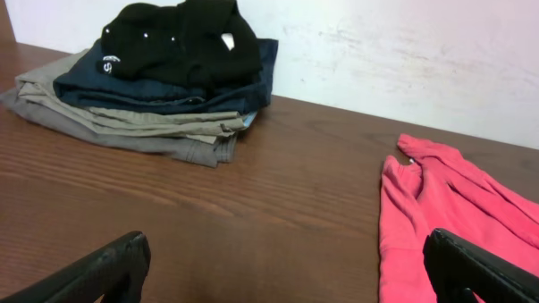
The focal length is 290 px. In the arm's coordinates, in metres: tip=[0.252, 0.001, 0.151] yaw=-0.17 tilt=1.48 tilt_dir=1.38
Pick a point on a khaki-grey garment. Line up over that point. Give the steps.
Khaki-grey garment: at (193, 151)
Spot straight below the gripper: below the picture
Offset right in the picture ≈ -0.089 m
Offset up in the picture ≈ 0.243 m
Picture right, in the arm's axes = (cos(yaw), sin(yaw)) = (cos(-0.17), sin(-0.17)) = (0.986, -0.169)
Picture up, in the arm's axes = (-sin(yaw), cos(yaw)) = (0.169, 0.986)
Move = offset right × picture right + offset up × picture up = -0.089 × (0.986, -0.169) + 0.243 × (0.169, 0.986) = (-0.047, 0.255) m
Target = tip + move = (0.252, 0.001) + (-0.047, 0.255) = (0.205, 0.256) m
Distance to move = √((-0.047)² + 0.255²) = 0.259 m
Lined up before the move (within 0.02 m)? 0.259 ≥ 0.02, so no
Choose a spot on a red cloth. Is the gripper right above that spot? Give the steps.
Red cloth: at (440, 194)
Spot straight below the gripper: below the picture
Offset right in the picture ≈ 0.252 m
Offset up in the picture ≈ 0.247 m
Picture right, in the arm's axes = (cos(yaw), sin(yaw)) = (cos(-0.17), sin(-0.17)) = (0.986, -0.169)
Picture up, in the arm's axes = (-sin(yaw), cos(yaw)) = (0.169, 0.986)
Move = offset right × picture right + offset up × picture up = 0.252 × (0.986, -0.169) + 0.247 × (0.169, 0.986) = (0.290, 0.201) m
Target = tip + move = (0.252, 0.001) + (0.290, 0.201) = (0.542, 0.202) m
Distance to move = √(0.290² + 0.201²) = 0.353 m
Lined up (within 0.02 m)? 0.353 ≥ 0.02, so no
